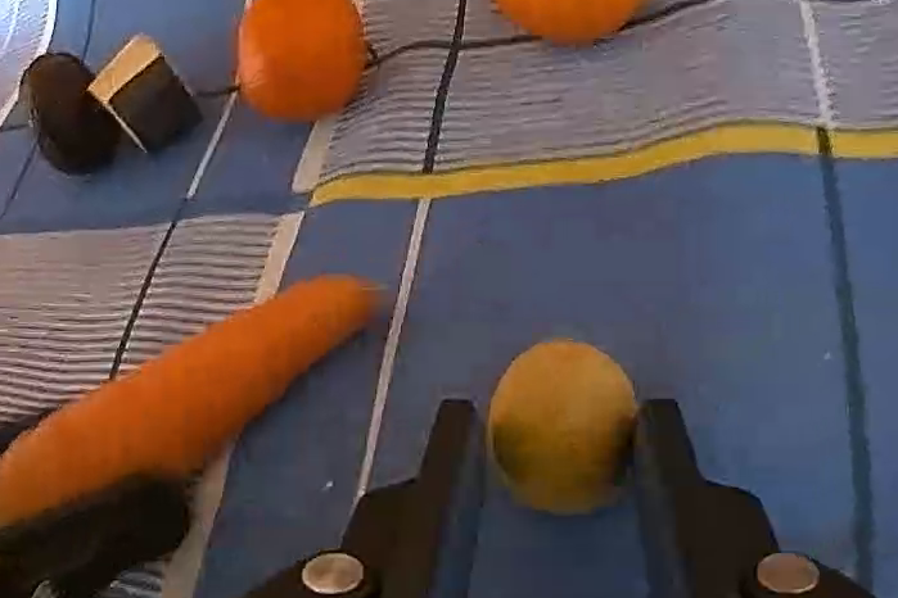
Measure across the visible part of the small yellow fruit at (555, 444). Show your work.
Real span ~ 2.8 cm
Opposite edges: (541, 511), (578, 341)
Span in the image = sqrt((578 - 541)**2 + (511 - 341)**2) = 174 px
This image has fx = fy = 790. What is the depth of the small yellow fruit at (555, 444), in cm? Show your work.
Depth = focal length * real span / span in the image = 790 * 2.8 / 174 = 12.7 cm
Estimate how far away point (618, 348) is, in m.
0.147
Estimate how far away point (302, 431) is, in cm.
15.3
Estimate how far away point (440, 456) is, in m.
0.101
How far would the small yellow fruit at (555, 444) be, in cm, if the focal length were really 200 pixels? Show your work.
Depth = focal length * real span / span in the image = 200 * 2.8 / 174 = 3.2 cm
